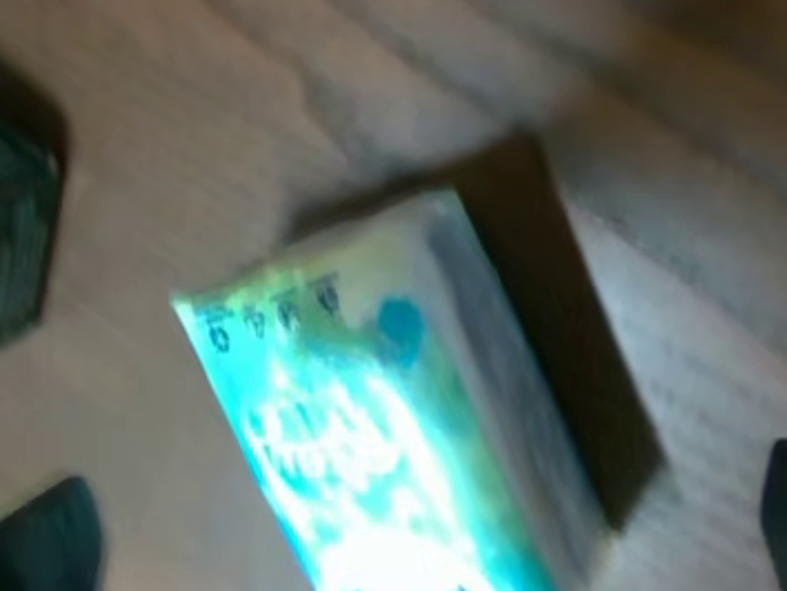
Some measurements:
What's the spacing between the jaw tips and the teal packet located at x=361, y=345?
Estimated at 2.6 centimeters.
